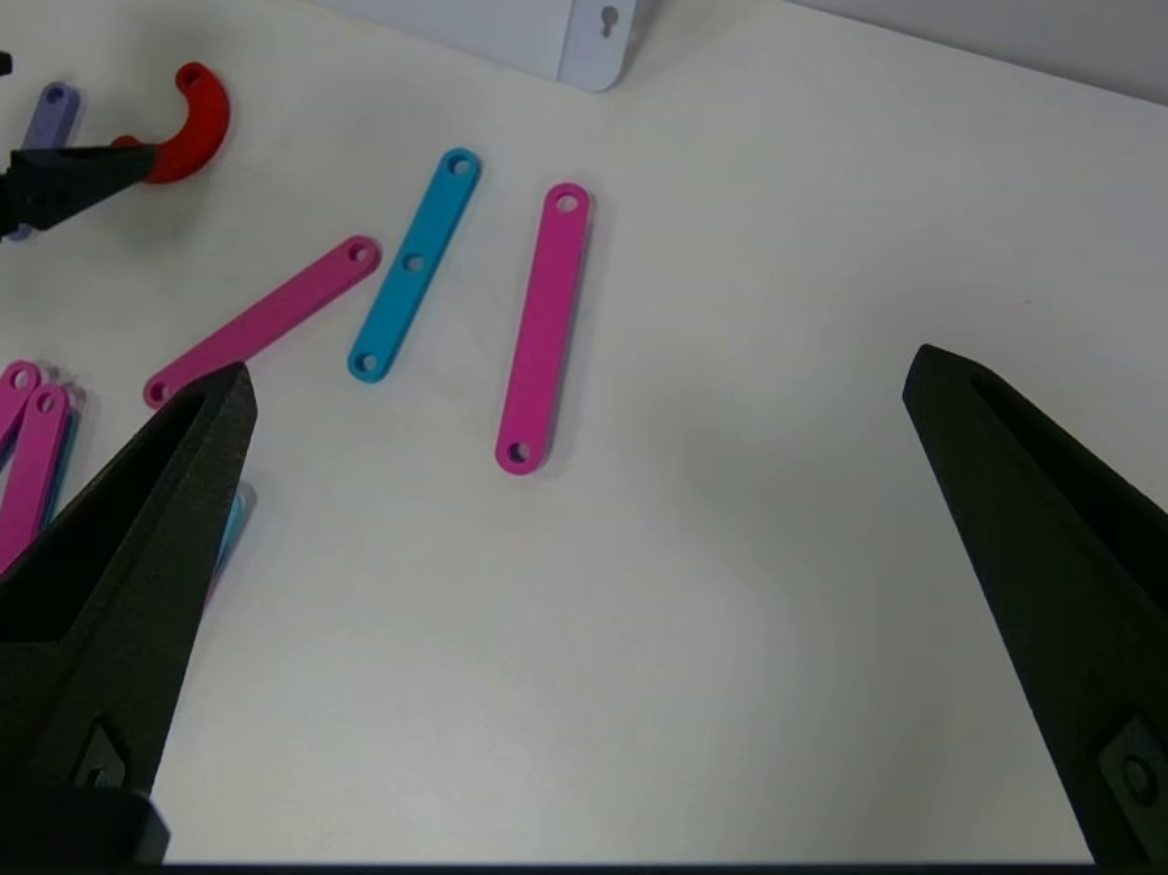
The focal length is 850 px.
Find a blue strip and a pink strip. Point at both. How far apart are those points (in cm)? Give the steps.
Blue strip: at (454, 180), depth: about 39.5 cm
Pink strip: at (349, 263), depth: about 39.6 cm
Offset in the image plane: about 6.2 cm
Depth offset = 39.6 - 39.5 = 0.1 cm
Distance = sqrt(offset in the image plane^2 + depth offset^2) = sqrt(6.2^2 + 0.1^2) = 6.2 cm
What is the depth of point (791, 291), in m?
0.368
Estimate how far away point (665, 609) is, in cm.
34.5
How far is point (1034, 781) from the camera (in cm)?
31.1
